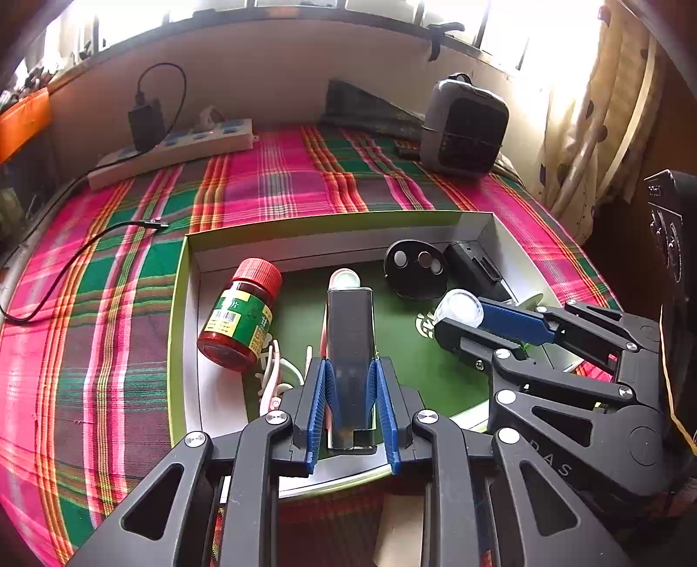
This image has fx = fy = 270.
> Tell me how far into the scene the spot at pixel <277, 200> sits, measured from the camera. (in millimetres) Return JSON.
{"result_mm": 229}
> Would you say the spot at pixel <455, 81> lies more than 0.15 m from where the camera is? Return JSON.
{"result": true}
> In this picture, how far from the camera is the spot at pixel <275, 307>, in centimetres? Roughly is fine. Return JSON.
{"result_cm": 16}
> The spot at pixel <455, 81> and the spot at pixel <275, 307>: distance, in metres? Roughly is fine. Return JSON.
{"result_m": 0.32}
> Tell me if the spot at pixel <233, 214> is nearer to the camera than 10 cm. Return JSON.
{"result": false}
